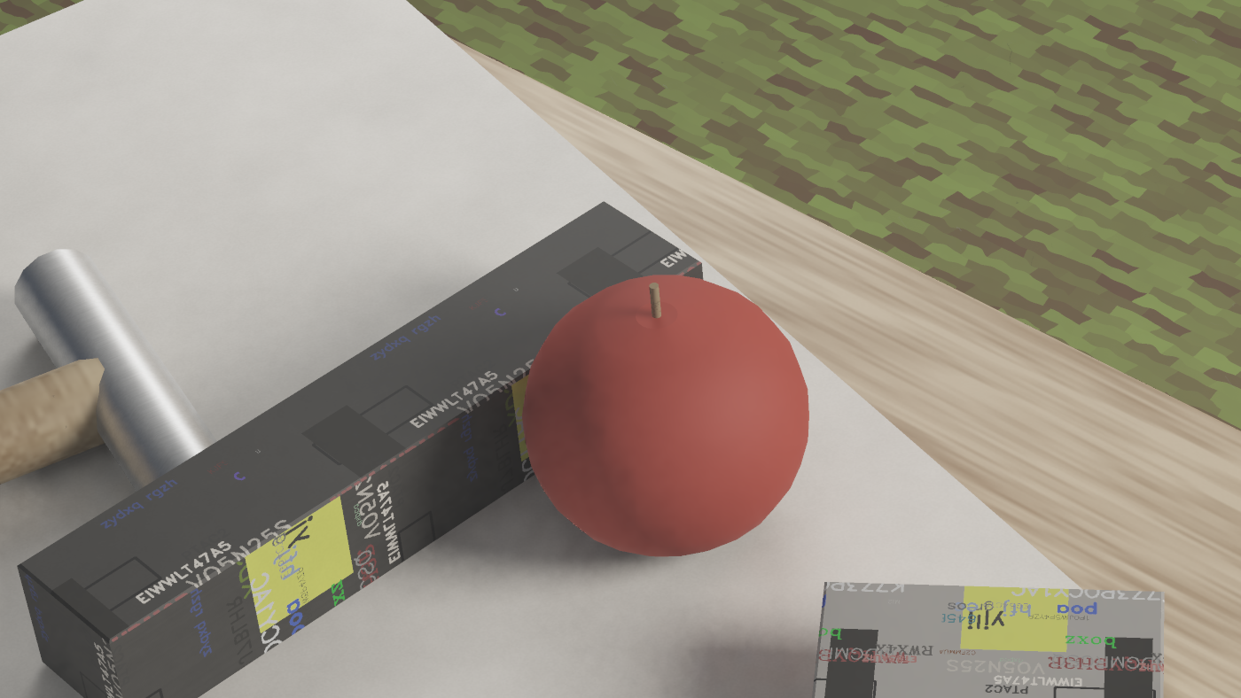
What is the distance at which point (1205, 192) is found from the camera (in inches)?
82.00

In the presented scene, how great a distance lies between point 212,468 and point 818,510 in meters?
0.167

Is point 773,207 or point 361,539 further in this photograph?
point 773,207

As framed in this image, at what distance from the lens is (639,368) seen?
923 millimetres

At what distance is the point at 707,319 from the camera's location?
36.74 inches

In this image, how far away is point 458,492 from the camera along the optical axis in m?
0.975

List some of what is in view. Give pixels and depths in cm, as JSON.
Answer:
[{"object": "hammer", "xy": [92, 381], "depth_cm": 100.4}]

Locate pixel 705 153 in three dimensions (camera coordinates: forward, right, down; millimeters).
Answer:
(2149, 52, -119)

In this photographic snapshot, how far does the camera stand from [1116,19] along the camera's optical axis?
222.1 centimetres

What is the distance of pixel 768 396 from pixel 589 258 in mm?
99

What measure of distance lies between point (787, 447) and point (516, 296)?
10.4cm

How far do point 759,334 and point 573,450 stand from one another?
0.059 metres

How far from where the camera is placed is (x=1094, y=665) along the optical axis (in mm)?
887

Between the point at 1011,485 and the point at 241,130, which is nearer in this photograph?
the point at 1011,485

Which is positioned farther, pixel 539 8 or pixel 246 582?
pixel 539 8

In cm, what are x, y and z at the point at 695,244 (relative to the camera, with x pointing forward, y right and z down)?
(106.9, 2.3, -3.2)

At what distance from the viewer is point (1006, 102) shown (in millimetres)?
2164

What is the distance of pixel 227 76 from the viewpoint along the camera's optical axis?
1154mm
